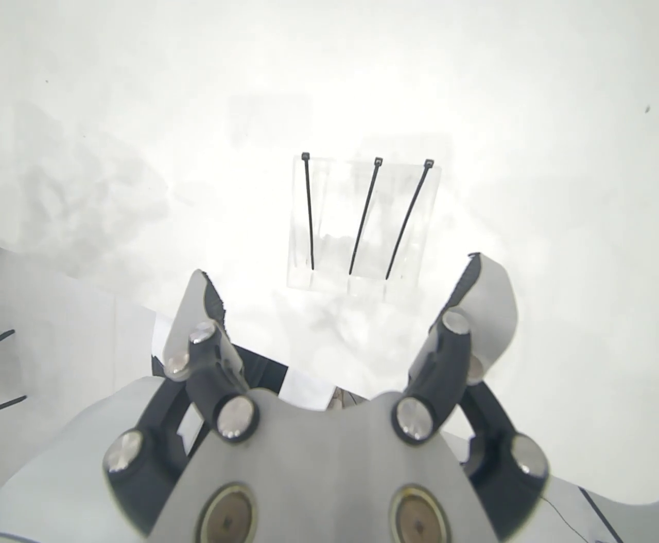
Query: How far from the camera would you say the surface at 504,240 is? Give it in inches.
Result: Approximately 7.0 inches.
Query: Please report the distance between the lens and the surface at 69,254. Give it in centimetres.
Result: It's 25.2 centimetres away.
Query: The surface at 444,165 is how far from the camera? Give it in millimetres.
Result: It's 171 millimetres away.
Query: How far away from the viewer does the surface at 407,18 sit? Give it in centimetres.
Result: Looks like 15.3 centimetres.
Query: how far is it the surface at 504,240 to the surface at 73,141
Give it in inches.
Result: Best guess: 15.6 inches.
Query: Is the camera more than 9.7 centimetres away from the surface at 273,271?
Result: yes
